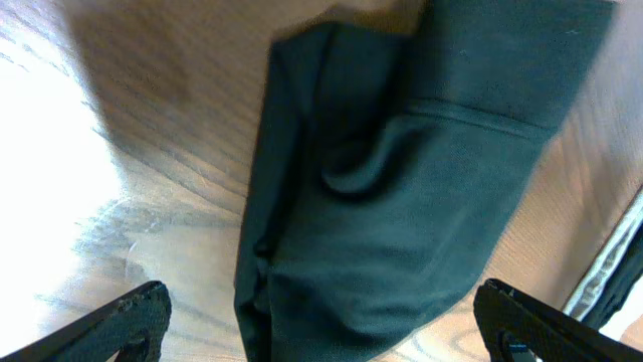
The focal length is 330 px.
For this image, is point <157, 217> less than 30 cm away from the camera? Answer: yes
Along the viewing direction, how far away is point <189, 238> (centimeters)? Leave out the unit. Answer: 17.5
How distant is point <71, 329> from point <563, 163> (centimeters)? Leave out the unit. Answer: 41.5
